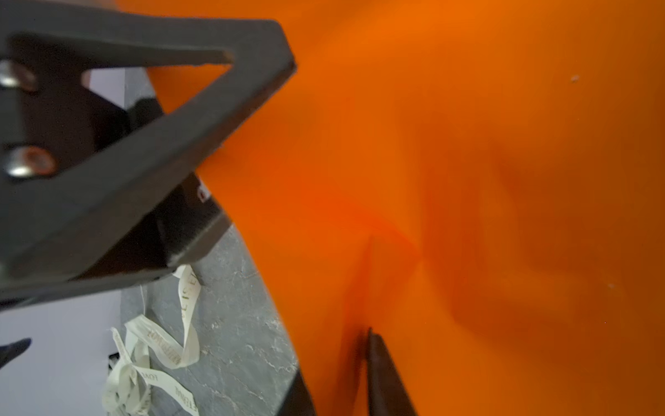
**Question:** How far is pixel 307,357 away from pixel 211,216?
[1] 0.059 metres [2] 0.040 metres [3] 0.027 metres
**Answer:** [1] 0.059 metres

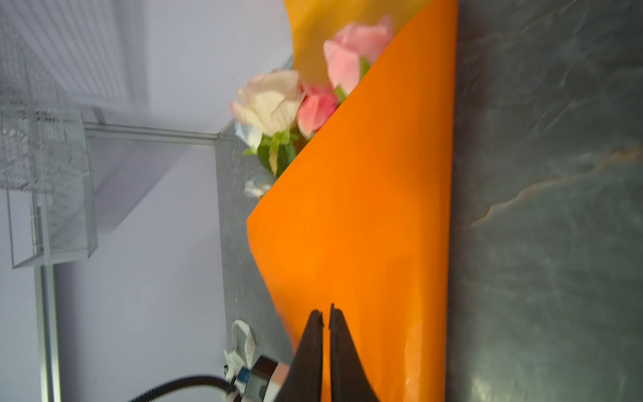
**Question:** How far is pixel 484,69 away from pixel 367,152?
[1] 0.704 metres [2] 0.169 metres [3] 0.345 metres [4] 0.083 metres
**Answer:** [4] 0.083 metres

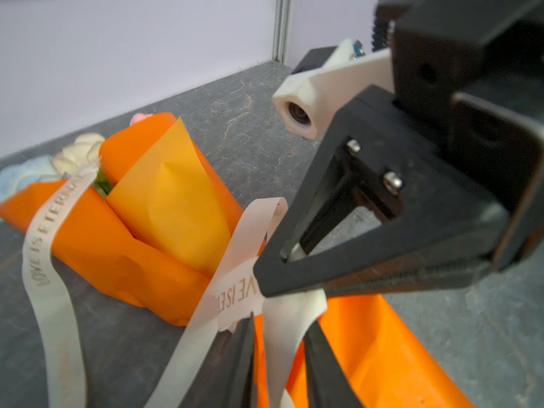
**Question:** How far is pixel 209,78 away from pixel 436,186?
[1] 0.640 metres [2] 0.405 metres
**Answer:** [1] 0.640 metres

